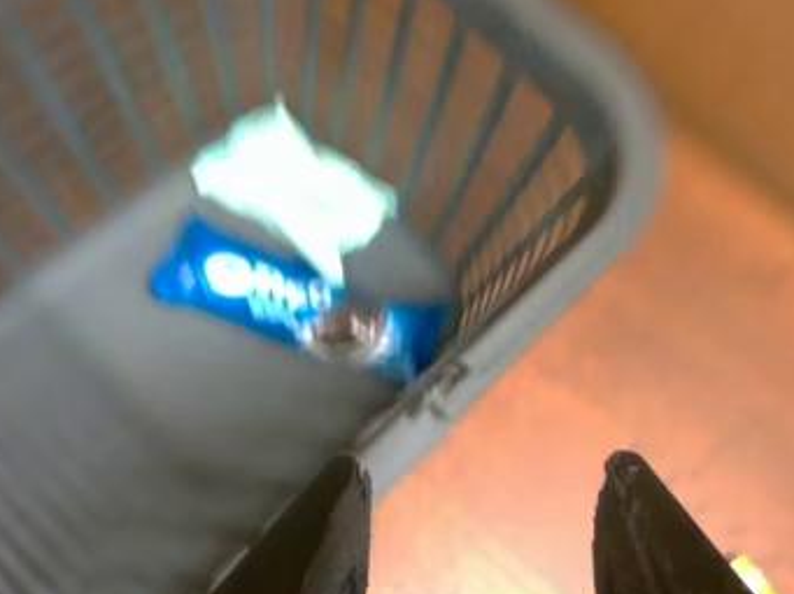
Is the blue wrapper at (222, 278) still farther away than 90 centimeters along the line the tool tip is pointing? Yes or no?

No

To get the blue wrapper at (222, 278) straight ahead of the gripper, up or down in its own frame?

Down

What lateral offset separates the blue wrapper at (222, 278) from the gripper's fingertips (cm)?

Left 16.6 centimeters

